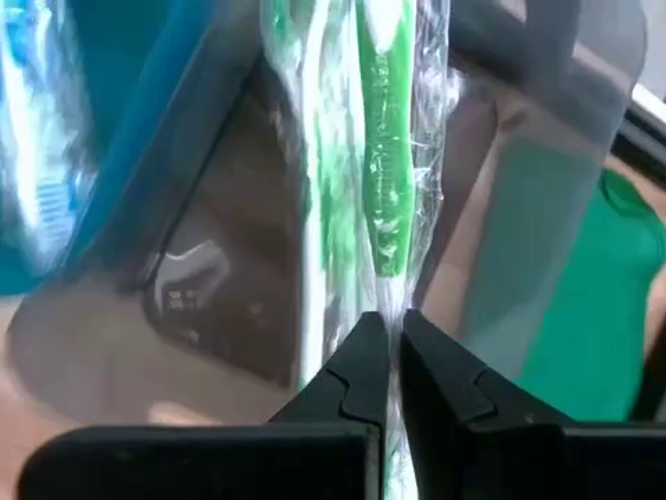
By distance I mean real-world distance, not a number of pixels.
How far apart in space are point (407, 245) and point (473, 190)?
13.3 cm

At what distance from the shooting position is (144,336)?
199 millimetres

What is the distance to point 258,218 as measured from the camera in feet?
0.678

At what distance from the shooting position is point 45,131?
153 millimetres

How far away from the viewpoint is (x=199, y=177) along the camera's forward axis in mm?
203

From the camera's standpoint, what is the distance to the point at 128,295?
0.198m

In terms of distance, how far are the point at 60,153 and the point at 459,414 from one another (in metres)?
0.154

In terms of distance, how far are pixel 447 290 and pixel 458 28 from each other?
0.413 ft

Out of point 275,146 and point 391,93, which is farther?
point 275,146

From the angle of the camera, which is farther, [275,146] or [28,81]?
[275,146]

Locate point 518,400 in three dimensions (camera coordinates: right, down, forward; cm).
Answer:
(2.6, 2.1, 6.2)

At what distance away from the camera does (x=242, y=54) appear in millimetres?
206

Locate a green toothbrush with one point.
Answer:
(378, 165)

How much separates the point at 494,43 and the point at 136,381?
0.740ft

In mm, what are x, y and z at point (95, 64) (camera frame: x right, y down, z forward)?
(-100, -78, 192)

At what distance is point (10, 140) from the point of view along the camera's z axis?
0.151m

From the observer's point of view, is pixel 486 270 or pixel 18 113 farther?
pixel 486 270

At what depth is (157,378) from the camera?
0.654ft
